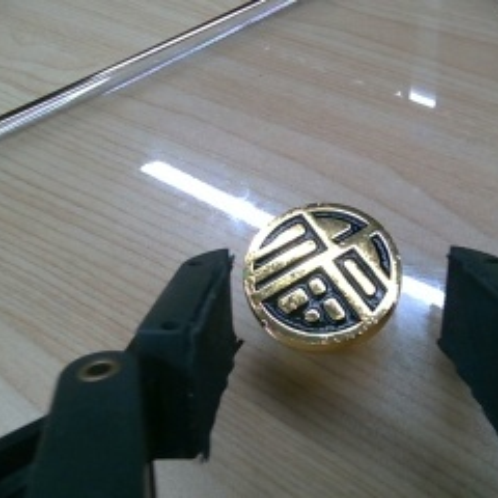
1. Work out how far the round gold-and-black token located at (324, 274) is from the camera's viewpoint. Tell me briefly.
Around 9.1 cm.
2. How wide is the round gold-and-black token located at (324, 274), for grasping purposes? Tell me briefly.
Roughly 3.1 cm.
